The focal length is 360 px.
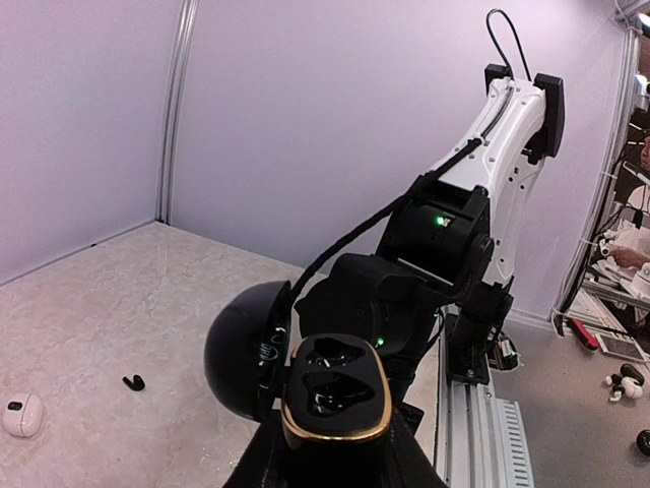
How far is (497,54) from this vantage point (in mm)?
596

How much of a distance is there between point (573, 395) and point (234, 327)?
621 mm

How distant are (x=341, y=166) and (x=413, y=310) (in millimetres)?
551

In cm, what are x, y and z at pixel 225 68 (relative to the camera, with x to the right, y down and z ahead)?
(-23.7, -41.6, 75.9)

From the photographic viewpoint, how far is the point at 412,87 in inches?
26.27

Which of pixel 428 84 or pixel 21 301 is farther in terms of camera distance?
pixel 428 84

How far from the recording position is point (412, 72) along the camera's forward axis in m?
0.658

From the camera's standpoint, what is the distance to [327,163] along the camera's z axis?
76.2cm

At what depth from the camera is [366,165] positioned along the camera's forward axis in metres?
0.742

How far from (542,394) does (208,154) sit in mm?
868

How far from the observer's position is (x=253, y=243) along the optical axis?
87.2cm

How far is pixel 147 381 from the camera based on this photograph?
0.372m

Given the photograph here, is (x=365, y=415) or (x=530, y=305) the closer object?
(x=365, y=415)

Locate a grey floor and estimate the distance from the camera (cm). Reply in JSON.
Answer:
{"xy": [569, 427], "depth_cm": 39.5}

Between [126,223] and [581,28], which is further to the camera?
[126,223]

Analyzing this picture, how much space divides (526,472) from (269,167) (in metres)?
0.753

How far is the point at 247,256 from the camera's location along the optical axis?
2.506ft

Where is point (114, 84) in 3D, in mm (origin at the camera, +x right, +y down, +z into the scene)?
(-447, -337, 616)
